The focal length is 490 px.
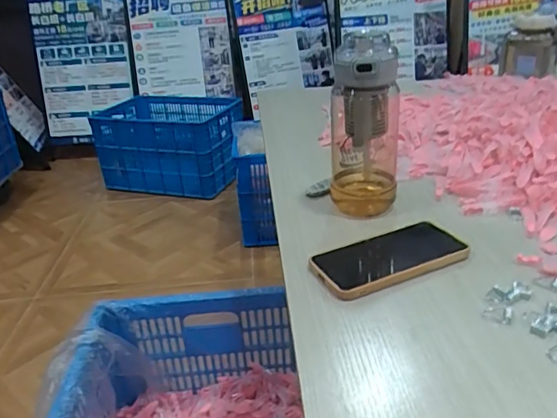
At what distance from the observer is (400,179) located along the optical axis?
686 mm

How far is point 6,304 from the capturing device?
5.634 feet

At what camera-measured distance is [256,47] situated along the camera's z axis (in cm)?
279.5

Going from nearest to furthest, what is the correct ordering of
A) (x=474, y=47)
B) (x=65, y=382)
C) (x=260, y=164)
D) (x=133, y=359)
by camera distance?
(x=65, y=382) → (x=133, y=359) → (x=260, y=164) → (x=474, y=47)

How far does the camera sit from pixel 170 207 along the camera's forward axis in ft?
7.399

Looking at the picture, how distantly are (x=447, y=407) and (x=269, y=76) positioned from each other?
2659 mm

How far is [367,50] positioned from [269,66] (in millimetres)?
2344

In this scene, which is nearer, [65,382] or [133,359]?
[65,382]

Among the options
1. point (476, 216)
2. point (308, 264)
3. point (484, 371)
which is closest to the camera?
point (484, 371)

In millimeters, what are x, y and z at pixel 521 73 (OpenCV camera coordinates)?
(570, -317, 1155)

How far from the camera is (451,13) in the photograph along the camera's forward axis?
256.4cm

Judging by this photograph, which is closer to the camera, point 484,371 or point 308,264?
point 484,371

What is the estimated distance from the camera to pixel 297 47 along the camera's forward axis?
275.0cm

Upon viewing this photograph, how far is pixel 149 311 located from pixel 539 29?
1.072 metres

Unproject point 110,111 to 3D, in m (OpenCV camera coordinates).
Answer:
(-0.877, -0.511, 2.579)

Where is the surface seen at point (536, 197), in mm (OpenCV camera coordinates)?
(305, -14, 583)

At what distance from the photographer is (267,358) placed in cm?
111.9

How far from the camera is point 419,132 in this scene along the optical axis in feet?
2.695

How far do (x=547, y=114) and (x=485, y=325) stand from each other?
47.6 cm

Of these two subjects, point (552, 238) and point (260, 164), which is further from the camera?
point (260, 164)

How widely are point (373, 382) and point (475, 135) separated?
51.2cm

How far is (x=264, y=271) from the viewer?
1.812m

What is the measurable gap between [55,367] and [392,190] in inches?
26.80
